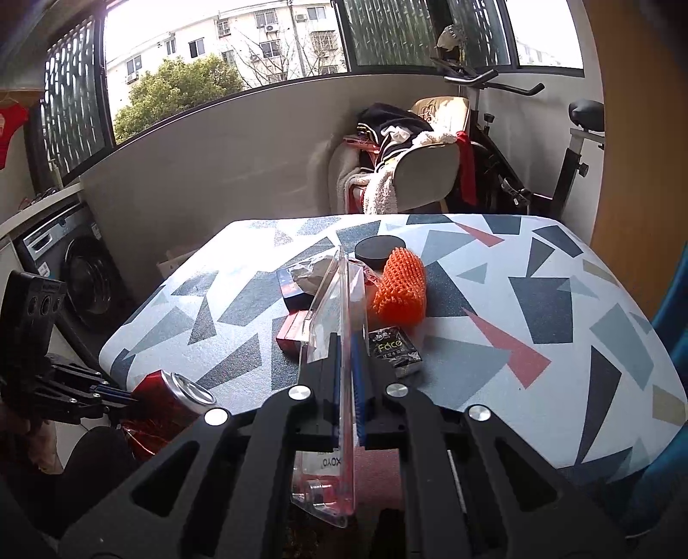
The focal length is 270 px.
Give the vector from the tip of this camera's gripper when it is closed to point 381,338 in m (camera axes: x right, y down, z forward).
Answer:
(0.040, 0.033, 0.159)

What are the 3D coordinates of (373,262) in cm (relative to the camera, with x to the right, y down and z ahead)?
(4.9, -2.1, 43.6)

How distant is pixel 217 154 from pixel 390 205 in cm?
87.2

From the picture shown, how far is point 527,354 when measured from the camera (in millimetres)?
238

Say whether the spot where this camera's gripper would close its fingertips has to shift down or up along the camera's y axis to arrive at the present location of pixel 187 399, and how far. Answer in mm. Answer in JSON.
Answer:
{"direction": "down", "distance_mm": 60}

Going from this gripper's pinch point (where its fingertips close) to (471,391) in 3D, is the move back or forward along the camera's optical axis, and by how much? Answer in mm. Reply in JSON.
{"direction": "forward", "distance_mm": 95}

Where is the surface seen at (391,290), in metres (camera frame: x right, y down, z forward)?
(0.053, 0.017, 0.299)

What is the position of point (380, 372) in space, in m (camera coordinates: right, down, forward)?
(0.013, 0.035, 0.091)

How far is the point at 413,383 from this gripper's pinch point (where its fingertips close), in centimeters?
15.8

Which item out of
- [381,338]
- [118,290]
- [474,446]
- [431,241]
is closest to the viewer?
[474,446]

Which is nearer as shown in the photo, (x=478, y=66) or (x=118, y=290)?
(x=118, y=290)

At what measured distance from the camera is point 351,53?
1140mm

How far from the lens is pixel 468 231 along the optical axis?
1.638 ft

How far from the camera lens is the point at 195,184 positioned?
3.657 feet

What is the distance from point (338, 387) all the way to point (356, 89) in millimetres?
1464

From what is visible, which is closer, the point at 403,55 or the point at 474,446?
the point at 474,446

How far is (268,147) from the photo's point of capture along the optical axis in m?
1.161

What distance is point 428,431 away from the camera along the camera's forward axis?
2.41 inches

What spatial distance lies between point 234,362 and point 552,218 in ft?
3.839

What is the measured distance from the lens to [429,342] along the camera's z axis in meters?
0.292

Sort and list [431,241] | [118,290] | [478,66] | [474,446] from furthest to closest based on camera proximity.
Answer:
[478,66], [118,290], [431,241], [474,446]

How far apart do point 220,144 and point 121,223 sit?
0.691 m

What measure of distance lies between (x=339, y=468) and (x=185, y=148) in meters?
1.386

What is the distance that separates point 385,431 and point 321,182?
54.68 inches

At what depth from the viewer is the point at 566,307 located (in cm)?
27.3

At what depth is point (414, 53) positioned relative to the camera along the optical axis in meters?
1.229

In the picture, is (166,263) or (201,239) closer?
(166,263)
